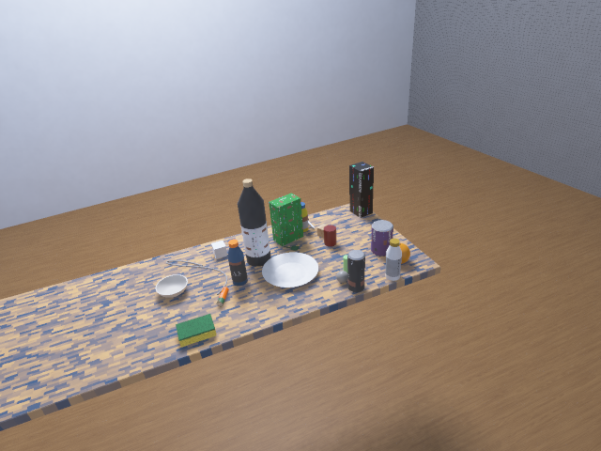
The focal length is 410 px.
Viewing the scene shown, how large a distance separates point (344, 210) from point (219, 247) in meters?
0.557

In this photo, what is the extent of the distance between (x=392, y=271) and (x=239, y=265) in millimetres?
487

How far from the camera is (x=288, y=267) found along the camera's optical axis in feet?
4.679

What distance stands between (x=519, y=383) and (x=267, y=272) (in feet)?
4.906

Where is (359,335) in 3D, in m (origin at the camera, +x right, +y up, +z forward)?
(0.337, -0.634, 2.372)

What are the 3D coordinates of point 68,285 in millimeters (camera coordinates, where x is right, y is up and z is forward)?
(-805, -207, 1430)

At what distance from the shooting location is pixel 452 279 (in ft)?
8.973

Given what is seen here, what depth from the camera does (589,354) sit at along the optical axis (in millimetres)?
2158

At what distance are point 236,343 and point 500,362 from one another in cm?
161.8

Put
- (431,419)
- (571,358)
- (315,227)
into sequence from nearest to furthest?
(315,227) → (431,419) → (571,358)

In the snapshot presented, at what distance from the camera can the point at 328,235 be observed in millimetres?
1496

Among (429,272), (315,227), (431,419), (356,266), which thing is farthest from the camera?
(431,419)

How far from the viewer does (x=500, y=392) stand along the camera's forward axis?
2.006 m

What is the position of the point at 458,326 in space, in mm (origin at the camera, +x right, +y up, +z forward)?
(914, -583, 2382)

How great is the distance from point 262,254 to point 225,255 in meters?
0.165

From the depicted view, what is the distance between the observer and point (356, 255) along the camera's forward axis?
1.241m

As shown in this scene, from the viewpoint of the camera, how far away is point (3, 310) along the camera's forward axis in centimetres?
133.8

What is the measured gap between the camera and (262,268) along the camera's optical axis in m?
1.438

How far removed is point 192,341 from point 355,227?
765 mm

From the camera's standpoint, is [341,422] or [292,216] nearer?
[292,216]

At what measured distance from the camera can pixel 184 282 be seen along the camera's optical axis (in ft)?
4.505

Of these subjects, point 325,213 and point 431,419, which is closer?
point 325,213

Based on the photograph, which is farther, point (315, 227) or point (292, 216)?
point (315, 227)
